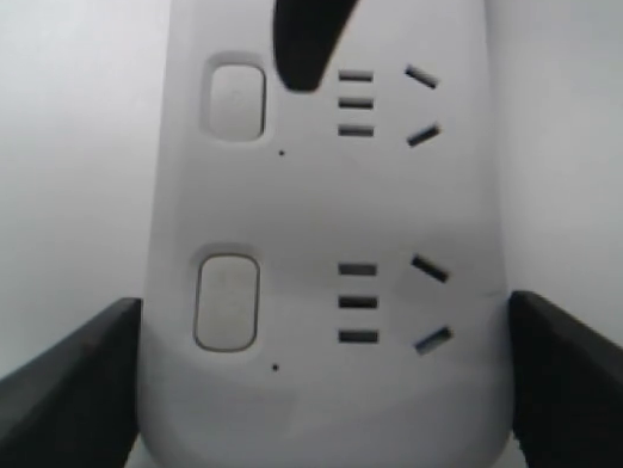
distance from camera to the point at [187, 5] (cm): 12.3
viewer distance to the point at [472, 32] (cm): 12.4
straight-line distance the point at [16, 259] to the point at [383, 456] (cm): 9.0
line length the point at [482, 388] to the point at [187, 5] (cm): 9.6
the point at [417, 271] range from camera (cm): 11.0
proximity winner the point at [482, 388] vs the point at [16, 259]: point at [482, 388]
the point at [383, 456] z-depth (cm): 10.2
camera depth of the point at [131, 357] (cm): 10.6
